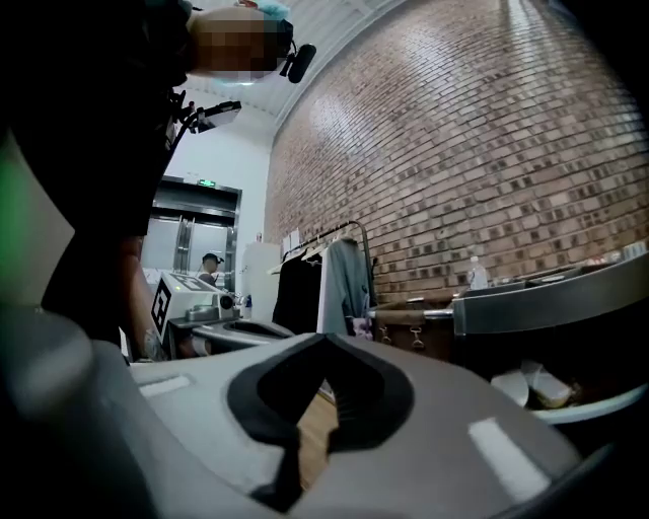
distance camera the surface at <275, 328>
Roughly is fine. That's 0.15 m.
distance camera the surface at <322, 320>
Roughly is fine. That's 0.63 m.
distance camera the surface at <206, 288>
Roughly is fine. That's 0.18 m.
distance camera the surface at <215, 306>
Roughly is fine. That's 0.17 m.
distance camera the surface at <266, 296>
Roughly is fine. That's 1.96 m.
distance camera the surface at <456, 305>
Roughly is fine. That's 0.27 m.
